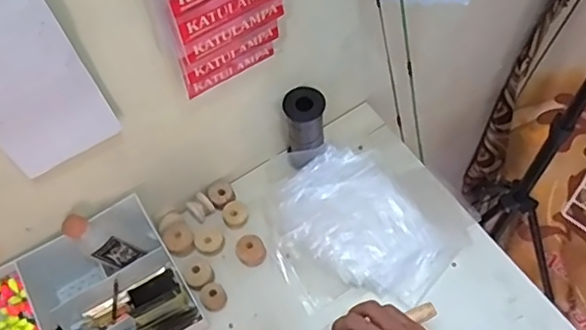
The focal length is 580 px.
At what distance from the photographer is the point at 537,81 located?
93.9 cm

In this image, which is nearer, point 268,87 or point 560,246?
point 268,87

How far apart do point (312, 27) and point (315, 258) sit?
26.2 cm

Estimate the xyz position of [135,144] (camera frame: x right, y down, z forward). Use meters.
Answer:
(-0.166, -0.022, 0.607)

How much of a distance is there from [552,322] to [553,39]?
44.6 cm

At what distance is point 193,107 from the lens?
2.002ft

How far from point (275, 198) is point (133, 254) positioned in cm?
18.2

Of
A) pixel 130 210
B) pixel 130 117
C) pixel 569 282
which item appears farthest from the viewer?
pixel 569 282

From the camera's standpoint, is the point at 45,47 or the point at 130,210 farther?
the point at 130,210

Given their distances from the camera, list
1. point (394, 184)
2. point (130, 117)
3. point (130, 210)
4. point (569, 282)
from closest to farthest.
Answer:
1. point (130, 117)
2. point (130, 210)
3. point (394, 184)
4. point (569, 282)

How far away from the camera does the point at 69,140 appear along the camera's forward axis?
515 millimetres

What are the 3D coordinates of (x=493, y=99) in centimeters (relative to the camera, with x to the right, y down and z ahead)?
(37.8, -12.4, 108.8)

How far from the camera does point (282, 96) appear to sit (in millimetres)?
671

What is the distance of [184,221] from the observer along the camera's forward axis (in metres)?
0.710

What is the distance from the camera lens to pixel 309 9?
1.908ft

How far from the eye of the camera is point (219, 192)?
71.6 centimetres

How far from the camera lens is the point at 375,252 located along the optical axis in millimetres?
655

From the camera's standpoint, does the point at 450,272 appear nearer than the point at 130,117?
No

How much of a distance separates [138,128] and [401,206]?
315 mm

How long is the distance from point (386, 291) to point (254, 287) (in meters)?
0.154

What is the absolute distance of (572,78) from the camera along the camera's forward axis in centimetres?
89.5

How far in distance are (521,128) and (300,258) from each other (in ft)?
1.791

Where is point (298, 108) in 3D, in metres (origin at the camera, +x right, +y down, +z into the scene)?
(0.007, -0.065, 0.664)
